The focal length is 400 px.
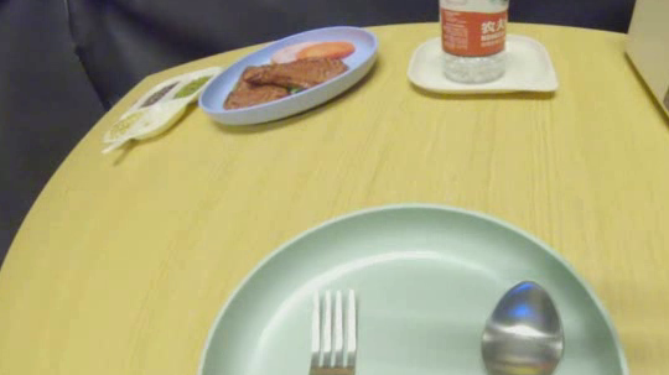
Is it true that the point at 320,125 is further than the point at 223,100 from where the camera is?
No

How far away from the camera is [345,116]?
37.5 cm

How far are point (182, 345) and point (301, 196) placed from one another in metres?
0.147

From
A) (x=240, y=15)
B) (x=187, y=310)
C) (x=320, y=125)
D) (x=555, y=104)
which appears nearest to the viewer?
(x=187, y=310)

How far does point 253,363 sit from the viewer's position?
0.637 ft

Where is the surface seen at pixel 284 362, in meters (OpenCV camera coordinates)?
(-0.033, 0.099, 0.191)

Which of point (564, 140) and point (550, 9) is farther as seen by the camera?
point (550, 9)

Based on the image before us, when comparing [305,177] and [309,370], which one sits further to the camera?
[305,177]

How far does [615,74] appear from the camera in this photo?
33.9 centimetres

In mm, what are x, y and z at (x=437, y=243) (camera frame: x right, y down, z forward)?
(57, 36, 214)

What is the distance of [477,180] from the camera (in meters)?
0.264

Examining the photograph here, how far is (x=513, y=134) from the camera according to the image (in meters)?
0.294

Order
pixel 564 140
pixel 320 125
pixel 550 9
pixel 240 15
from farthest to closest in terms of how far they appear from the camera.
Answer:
pixel 240 15 → pixel 550 9 → pixel 320 125 → pixel 564 140

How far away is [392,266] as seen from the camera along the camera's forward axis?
0.710 feet

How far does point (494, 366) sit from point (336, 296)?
9.6 cm

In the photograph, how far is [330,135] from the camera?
0.357m

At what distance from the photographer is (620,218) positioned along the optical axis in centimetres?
20.3

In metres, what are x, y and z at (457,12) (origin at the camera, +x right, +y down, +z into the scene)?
(0.087, -0.182, 0.312)

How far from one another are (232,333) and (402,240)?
113 mm

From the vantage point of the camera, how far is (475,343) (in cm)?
16.7

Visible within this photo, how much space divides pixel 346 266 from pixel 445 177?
105 millimetres

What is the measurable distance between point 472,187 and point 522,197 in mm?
35
